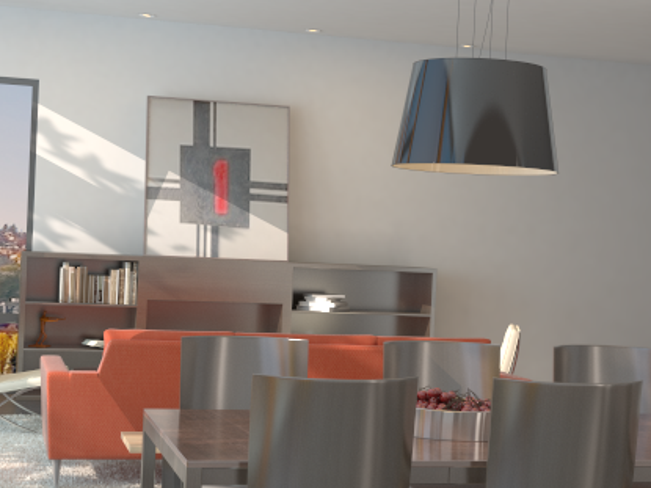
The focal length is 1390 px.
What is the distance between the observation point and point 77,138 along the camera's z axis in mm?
11760

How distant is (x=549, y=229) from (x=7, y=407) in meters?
5.11

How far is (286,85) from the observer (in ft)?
39.9

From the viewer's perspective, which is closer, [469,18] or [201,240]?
[469,18]

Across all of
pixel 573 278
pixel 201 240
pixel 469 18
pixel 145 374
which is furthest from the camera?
pixel 573 278

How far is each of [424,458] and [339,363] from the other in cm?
324

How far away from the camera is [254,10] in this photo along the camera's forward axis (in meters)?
11.1

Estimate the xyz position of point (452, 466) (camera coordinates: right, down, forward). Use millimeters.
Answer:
(372, 652, 4044)

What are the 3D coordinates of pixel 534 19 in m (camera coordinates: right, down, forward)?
(1.62, -1.74, 10.77)

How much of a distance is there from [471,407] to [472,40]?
25.6 feet

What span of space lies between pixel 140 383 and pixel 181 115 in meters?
5.04

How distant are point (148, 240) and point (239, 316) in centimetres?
98

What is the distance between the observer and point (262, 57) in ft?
39.7

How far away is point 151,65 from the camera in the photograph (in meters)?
11.9

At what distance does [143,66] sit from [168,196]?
115cm

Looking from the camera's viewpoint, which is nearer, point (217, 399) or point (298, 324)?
point (217, 399)

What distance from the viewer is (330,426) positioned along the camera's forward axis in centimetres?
374

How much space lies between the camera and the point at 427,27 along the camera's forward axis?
11457 mm

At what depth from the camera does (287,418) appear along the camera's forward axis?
3.75 metres

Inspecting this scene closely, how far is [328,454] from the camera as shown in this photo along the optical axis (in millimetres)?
3754

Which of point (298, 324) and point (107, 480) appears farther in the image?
point (298, 324)

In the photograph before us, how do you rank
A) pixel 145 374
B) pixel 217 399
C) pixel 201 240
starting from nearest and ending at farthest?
pixel 217 399 → pixel 145 374 → pixel 201 240

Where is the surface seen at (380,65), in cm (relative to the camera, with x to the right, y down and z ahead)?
(49, -158, 1234)
